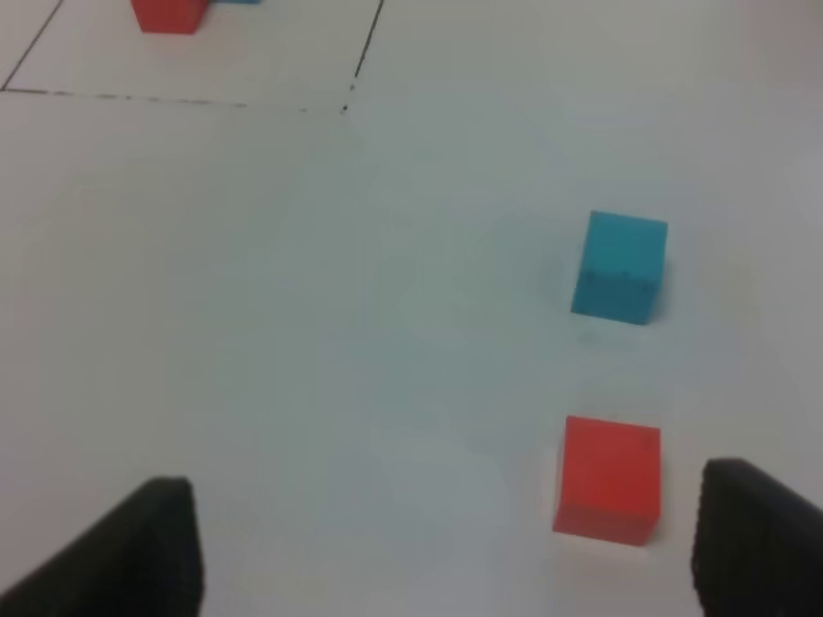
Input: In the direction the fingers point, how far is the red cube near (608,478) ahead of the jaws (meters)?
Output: Roughly 0.171 m ahead of the tips.
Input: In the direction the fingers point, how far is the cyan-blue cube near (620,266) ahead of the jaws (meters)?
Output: Roughly 0.259 m ahead of the tips.
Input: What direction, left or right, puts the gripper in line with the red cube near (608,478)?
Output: Easy: right.
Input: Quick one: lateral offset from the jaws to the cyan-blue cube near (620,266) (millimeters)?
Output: 106 mm right to line up with the cyan-blue cube near (620,266).
